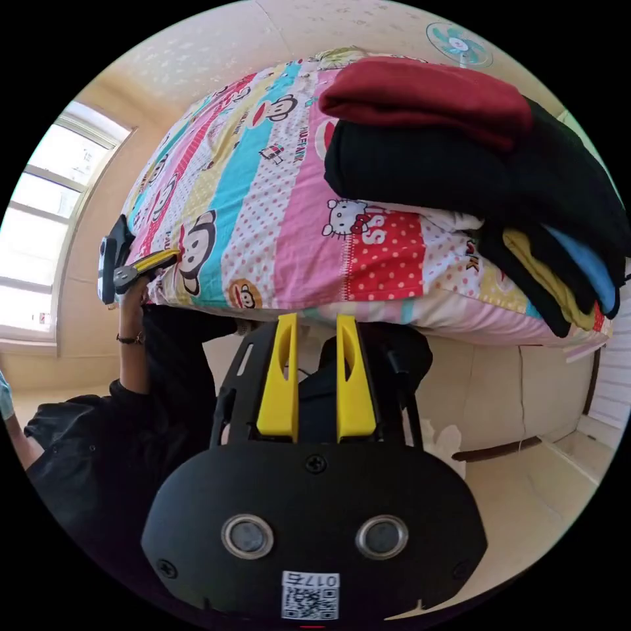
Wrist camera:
1. Figure out whether point (451, 265) or point (419, 337) is nearer the camera.
point (451, 265)
2. Point (248, 224) and point (355, 282): which one is nearer to the camera?
point (355, 282)
3. Estimate the camera's range to point (292, 267). (in millimetres) Just the number.
291
4. How far back from the lens is point (206, 460)? (in millimetres) Just the number.
42
5. Has point (214, 198) got more than 200 mm of space between it and the camera? True or false?
True.
